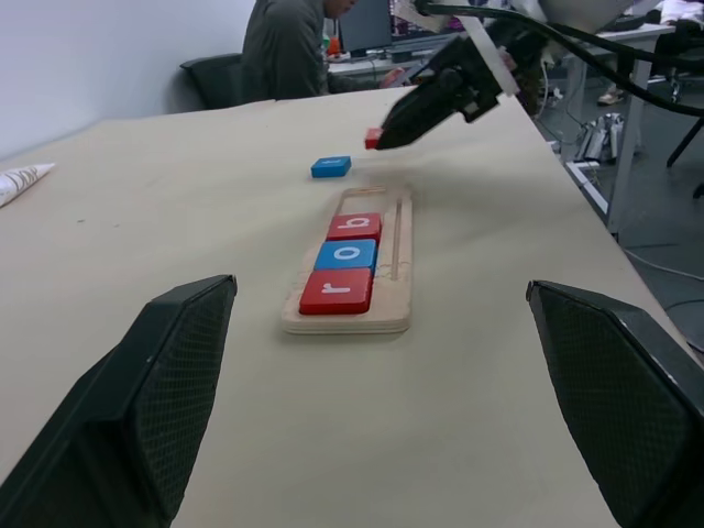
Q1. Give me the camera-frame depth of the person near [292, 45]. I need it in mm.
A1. The camera is 906 mm from the person near [292, 45].

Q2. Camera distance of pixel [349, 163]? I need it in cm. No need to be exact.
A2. Pixel [349, 163] sits about 38 cm away.

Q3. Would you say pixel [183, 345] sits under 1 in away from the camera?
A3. No.

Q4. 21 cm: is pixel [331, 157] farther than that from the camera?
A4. Yes.

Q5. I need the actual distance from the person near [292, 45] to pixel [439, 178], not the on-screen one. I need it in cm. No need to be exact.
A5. Straight line: 73 cm.

